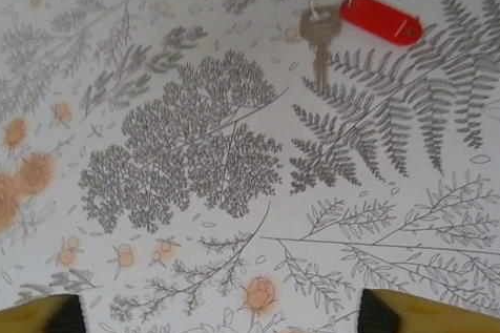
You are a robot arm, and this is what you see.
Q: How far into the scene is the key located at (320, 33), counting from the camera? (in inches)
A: Approx. 10.0 in
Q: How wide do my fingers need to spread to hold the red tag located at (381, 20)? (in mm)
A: Approx. 19 mm
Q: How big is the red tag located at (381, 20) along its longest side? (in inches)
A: Approx. 1.9 in
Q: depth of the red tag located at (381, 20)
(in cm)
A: Approx. 24.0 cm
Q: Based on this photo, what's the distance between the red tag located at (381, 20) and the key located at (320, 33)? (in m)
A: Approx. 0.035 m
